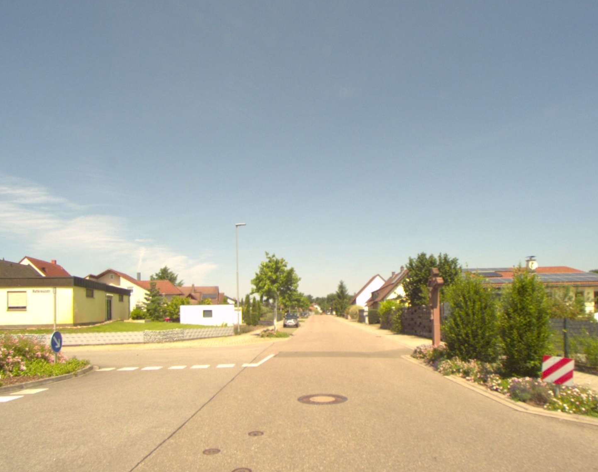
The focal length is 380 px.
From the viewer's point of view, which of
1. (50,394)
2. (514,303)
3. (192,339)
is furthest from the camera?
(192,339)

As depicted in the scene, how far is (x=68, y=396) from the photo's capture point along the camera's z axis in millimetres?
7530

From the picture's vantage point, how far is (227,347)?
19.0 metres

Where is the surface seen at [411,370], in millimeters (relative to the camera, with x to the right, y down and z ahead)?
(3220, 3826, 10360)

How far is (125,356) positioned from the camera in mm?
15178

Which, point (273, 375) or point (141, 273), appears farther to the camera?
point (141, 273)

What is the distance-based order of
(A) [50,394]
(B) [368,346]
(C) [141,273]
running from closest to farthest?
(A) [50,394] < (B) [368,346] < (C) [141,273]

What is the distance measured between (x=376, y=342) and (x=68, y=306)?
20652 millimetres

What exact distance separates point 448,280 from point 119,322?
26.1 meters

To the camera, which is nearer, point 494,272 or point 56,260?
point 494,272

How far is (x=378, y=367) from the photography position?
10.8 metres

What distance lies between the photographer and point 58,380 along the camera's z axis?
8.92 metres

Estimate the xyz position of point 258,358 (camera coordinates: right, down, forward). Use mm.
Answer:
(-1470, 4400, 13056)

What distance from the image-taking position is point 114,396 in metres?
7.43

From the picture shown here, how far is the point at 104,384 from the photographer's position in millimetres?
8840

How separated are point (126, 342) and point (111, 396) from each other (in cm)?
1413

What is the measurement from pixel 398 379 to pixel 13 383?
30.5 feet

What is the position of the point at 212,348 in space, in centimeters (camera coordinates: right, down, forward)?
(-446, 581, 1883)

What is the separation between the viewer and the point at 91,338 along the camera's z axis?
65.3 ft

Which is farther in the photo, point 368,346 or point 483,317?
point 368,346

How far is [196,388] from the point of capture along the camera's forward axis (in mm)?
7990

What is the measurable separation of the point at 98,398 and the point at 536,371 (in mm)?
8524

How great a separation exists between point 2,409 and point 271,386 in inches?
200
